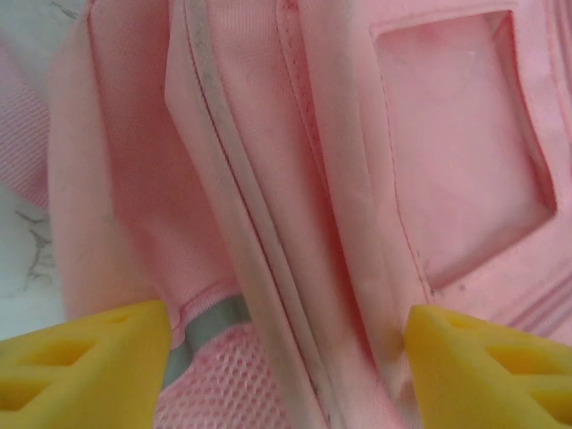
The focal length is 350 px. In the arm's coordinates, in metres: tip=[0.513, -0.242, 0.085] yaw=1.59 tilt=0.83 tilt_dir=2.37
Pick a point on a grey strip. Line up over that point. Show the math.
Grey strip: pixel (227, 313)
Spot straight below the gripper: (288, 322)
Gap right in the image ≈ -0.014 m
Gap up in the image ≈ 0.003 m
Image right, in the arm's axes = (cos(yaw), sin(yaw)) = (cos(1.59), sin(1.59)) = (-0.019, 1.000)
Image up, in the arm's axes = (-sin(yaw), cos(yaw)) = (-1.000, -0.019)
Move = gap right × image right + gap up × image up = -0.014 × (-0.019, 1.000) + 0.003 × (-1.000, -0.019) = (-0.003, -0.014) m
Goal = tip + move = (0.513, -0.242) + (-0.003, -0.014) = (0.510, -0.256) m
Length of the move = √((-0.003)² + (-0.014)²) = 0.014 m
Lined up before moving (within 0.02 m)? 0.014 < 0.02, so yes
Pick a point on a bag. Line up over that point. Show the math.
Bag: pixel (340, 164)
Spot straight below the gripper: (288, 322)
Gap right in the image ≈ 0.003 m
Gap up in the image ≈ 0.042 m
Image right, in the arm's axes = (cos(yaw), sin(yaw)) = (cos(1.59), sin(1.59)) = (-0.019, 1.000)
Image up, in the arm's axes = (-sin(yaw), cos(yaw)) = (-1.000, -0.019)
Move = gap right × image right + gap up × image up = 0.003 × (-0.019, 1.000) + 0.042 × (-1.000, -0.019) = (-0.042, 0.002) m
Goal = tip + move = (0.513, -0.242) + (-0.042, 0.002) = (0.471, -0.240) m
Length of the move = √((-0.042)² + 0.002²) = 0.042 m
Lined up before moving (within 0.02 m)? 0.042 ≥ 0.02, so no
